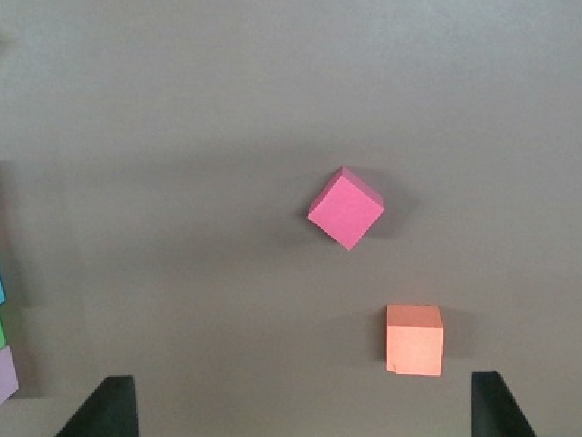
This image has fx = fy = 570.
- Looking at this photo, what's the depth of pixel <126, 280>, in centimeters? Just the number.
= 72.6
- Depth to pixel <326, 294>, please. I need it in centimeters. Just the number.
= 69.6
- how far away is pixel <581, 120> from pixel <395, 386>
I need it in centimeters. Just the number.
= 39.0
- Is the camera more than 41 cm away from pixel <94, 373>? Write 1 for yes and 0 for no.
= 1
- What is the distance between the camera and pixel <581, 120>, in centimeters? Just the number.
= 59.9
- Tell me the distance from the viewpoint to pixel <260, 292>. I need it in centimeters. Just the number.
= 70.6
